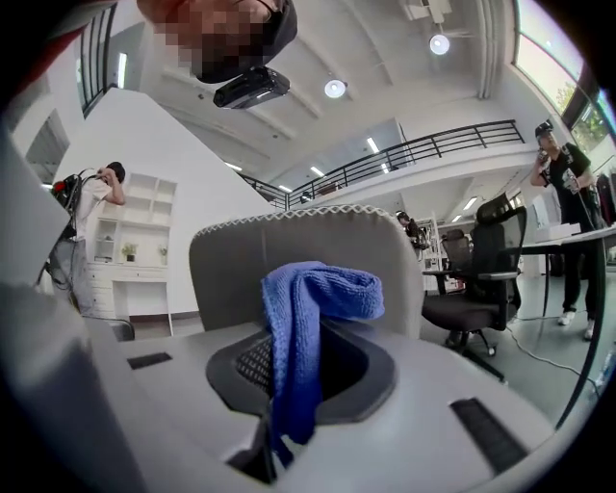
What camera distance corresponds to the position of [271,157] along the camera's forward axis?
6.696 metres

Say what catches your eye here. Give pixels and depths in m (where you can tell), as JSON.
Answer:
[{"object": "cloth", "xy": [314, 299], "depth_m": 0.090}, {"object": "standing person", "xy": [567, 182]}, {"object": "black office chair", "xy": [472, 289]}]

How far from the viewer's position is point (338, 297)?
3.42 inches

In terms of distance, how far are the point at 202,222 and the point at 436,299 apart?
2910 mm

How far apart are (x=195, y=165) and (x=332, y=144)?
462.6 cm

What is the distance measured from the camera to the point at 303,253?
15.1cm

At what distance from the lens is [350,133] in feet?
13.980

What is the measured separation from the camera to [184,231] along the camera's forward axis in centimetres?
175.1

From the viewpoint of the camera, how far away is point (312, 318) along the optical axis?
85mm

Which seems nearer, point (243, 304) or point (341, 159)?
point (243, 304)

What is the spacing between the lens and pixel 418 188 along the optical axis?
2.974 m

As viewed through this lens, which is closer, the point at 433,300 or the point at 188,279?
the point at 433,300

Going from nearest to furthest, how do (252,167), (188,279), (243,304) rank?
(243,304) < (188,279) < (252,167)

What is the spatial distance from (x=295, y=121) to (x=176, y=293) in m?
6.757

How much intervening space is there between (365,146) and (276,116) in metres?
3.861

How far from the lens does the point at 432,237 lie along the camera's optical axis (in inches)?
108.31

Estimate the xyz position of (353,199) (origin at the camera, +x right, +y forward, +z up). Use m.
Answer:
(1.257, 3.883, 1.260)

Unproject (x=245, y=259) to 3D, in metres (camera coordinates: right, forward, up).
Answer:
(-0.076, 0.168, -0.018)
